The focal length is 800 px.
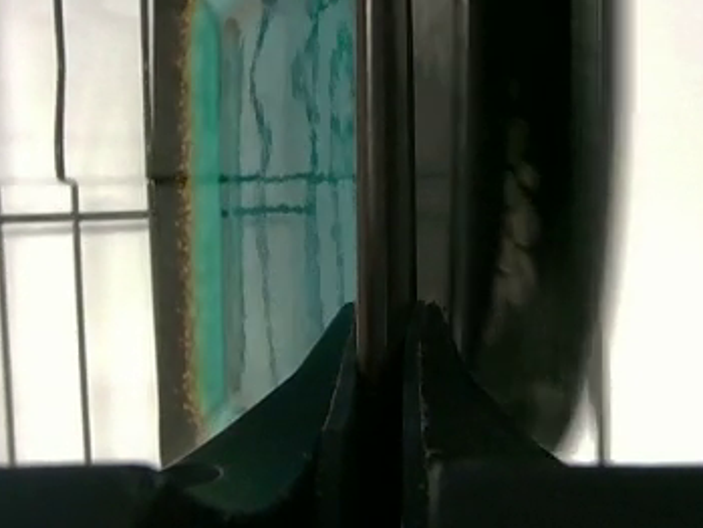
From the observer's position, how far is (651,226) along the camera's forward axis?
35.5 centimetres

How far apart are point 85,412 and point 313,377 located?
0.950 ft

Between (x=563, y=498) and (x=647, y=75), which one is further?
(x=647, y=75)

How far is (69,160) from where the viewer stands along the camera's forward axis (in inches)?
14.11

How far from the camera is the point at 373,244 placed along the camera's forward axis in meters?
0.11

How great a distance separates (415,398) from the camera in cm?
9.6

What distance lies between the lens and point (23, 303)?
36.4cm

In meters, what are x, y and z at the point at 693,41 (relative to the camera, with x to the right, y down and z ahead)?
(0.156, -0.102, 0.346)

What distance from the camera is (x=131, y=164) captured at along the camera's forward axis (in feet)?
1.17

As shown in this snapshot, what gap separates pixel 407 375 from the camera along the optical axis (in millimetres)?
104

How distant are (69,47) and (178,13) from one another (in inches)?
4.80

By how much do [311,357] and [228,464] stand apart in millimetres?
37

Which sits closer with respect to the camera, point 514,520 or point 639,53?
point 514,520

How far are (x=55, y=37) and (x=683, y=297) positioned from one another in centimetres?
30.6

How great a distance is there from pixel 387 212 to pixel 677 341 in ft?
0.95

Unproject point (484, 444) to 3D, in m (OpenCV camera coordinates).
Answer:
(0.014, 0.018, 0.081)

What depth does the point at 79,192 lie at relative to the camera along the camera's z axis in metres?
0.36

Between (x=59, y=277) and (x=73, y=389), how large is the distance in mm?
50

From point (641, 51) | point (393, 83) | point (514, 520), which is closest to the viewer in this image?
point (514, 520)

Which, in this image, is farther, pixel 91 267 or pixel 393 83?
pixel 91 267

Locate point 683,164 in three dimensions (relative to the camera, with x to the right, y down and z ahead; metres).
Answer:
(0.153, -0.046, 0.352)

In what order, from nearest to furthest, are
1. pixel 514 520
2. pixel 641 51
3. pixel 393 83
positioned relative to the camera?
pixel 514 520 < pixel 393 83 < pixel 641 51

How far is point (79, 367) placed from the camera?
1.197ft
